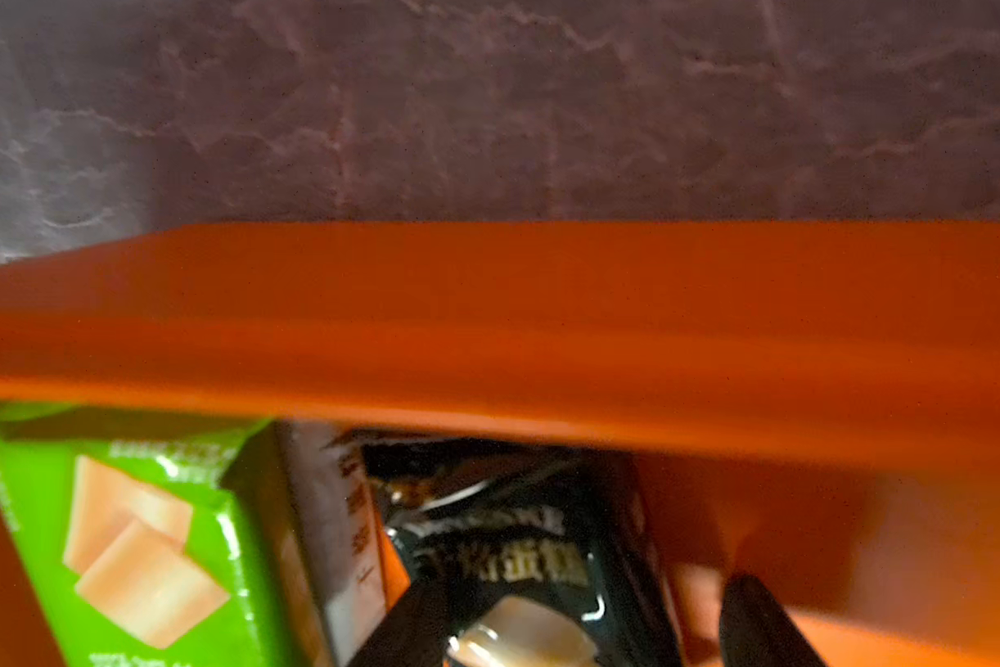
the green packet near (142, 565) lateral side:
left
